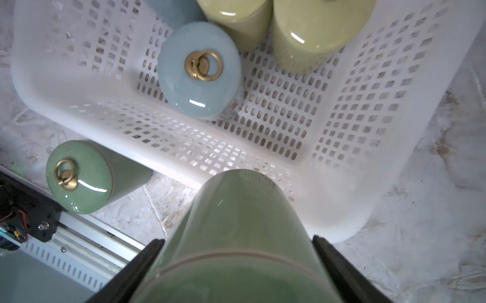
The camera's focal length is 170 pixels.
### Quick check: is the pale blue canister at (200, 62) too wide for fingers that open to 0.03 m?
yep

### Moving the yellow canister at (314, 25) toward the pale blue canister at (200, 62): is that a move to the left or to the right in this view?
left

